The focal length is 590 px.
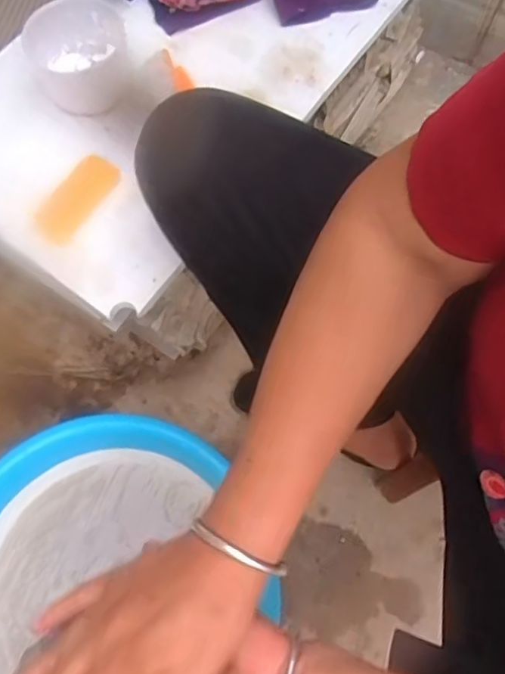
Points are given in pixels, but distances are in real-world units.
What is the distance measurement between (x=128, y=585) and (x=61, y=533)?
1.194ft

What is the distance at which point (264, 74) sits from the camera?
651 mm

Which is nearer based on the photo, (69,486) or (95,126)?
(95,126)

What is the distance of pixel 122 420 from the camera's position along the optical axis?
2.170 feet

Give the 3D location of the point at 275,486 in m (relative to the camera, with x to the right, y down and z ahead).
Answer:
(0.013, 0.083, 0.348)

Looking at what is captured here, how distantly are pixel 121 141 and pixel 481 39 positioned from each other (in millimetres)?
572

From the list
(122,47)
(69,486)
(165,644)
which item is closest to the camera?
(165,644)

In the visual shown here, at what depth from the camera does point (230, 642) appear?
1.101ft

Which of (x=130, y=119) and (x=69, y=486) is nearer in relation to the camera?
(x=130, y=119)

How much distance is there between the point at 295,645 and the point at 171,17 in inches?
25.75

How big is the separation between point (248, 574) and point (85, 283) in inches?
13.75

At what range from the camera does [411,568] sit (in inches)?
27.84

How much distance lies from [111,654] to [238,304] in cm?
33.3

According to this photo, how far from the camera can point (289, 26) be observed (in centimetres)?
67.3

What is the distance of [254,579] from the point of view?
0.34 metres

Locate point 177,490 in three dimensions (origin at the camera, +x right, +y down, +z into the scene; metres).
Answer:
(-0.086, 0.170, 0.693)

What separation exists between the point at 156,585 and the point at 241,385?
0.43m

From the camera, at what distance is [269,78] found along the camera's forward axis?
2.129 feet

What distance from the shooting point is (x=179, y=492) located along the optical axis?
0.69 m

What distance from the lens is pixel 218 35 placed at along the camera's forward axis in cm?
66.3

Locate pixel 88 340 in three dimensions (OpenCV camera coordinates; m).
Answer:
(-0.225, -0.001, 0.813)

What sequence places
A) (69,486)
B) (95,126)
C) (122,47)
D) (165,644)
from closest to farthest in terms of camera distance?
(165,644), (122,47), (95,126), (69,486)
